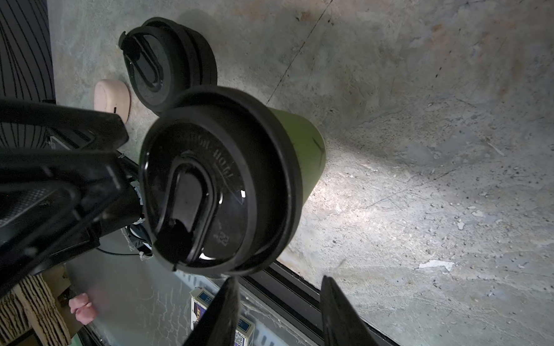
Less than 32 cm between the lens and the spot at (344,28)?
Yes
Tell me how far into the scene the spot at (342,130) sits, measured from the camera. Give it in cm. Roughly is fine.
Looks like 17 cm.
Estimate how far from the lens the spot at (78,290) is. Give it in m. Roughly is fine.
Approximately 0.56 m.
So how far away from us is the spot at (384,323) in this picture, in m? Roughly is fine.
It's about 0.19 m away.
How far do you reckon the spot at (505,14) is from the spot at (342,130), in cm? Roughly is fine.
Estimated: 11 cm.
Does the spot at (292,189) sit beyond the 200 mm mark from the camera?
No
